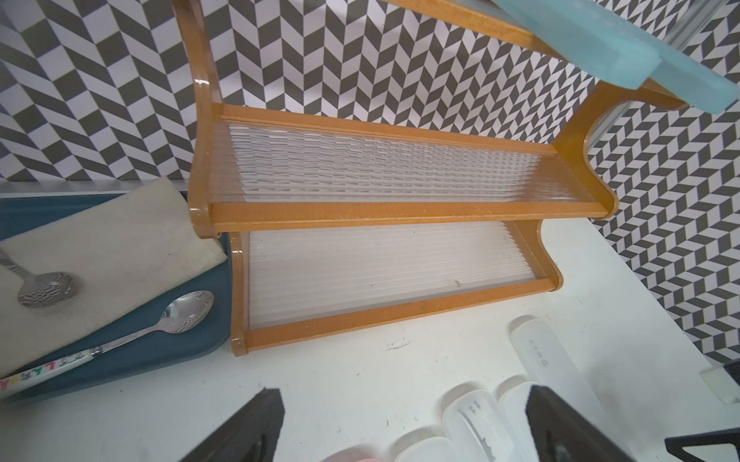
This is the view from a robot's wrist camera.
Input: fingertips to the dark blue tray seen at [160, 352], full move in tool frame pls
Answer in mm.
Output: 232 mm left; 119 mm down; 125 mm forward
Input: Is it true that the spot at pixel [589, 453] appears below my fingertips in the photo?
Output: yes
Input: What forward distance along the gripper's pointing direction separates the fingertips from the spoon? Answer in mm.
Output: approx. 152 mm
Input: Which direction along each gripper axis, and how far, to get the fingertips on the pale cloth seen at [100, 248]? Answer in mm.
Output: 318 mm left; 42 mm down; 190 mm forward
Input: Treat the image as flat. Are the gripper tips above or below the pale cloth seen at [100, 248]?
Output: below
